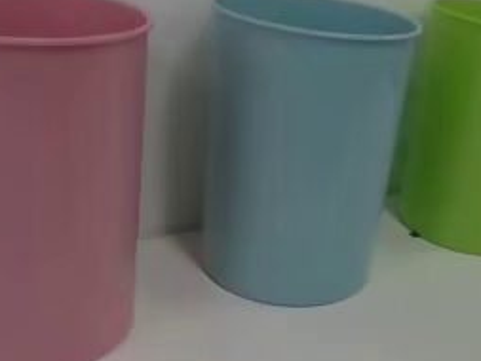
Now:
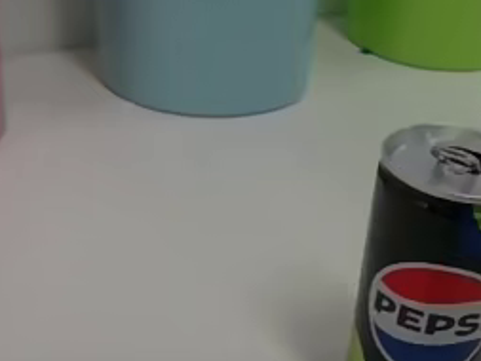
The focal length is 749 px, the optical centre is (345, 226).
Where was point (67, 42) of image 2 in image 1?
[174, 226]
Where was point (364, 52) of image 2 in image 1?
[413, 235]
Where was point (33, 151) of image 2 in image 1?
[158, 340]
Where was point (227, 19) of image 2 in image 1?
[313, 233]
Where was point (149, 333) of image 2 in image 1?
out of view
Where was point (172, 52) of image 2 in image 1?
[267, 256]
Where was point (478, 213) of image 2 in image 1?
out of view
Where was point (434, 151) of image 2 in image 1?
out of view
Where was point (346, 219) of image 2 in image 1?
out of view
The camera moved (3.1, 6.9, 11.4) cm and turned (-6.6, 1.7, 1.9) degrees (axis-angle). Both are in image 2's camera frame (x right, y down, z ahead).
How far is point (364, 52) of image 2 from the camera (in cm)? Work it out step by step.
In image 1: (413, 235)
Lens distortion: small
With the camera's turn undone = (413, 235) rotated by (6.6, -1.7, -1.9) degrees = (390, 147)
Shift in y = 147 - 52 = 95 px
Pixels from centre = 147 - 226 = -79 px
Depth = (focal length * move down - pixels from centre * move ahead) / shift = (749 * 6.9 - (-79) * 11.4) / 95 = (5168.1 - (-900.6)) / 95 = 6068.7 / 95 = 63.9 cm
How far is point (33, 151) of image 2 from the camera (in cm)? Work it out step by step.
In image 1: (158, 340)
Lens distortion: small
With the camera's turn undone = (158, 340) rotated by (6.6, -1.7, -1.9) degrees = (139, 260)
Shift in y = 260 - 151 = 109 px
Pixels from centre = 260 - 226 = 34 px
Depth = (focal length * move down - pixels from centre * move ahead) / shift = (749 * 6.9 - 34 * 11.4) / 109 = (5168.1 - 387.6) / 109 = 4780.5 / 109 = 43.9 cm
